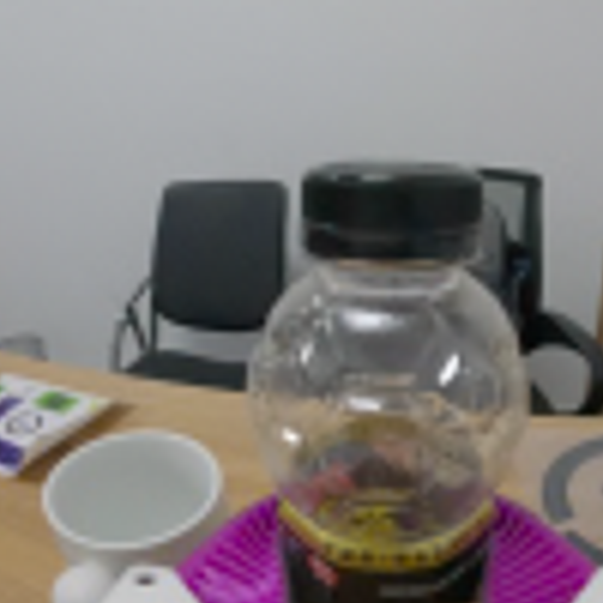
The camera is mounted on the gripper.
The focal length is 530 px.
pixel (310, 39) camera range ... 135.3cm
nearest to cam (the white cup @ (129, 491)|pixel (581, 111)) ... The white cup @ (129, 491)
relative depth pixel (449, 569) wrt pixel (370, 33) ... -120.7cm
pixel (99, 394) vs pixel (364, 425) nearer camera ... Pixel (364, 425)
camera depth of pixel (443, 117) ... 132.8cm
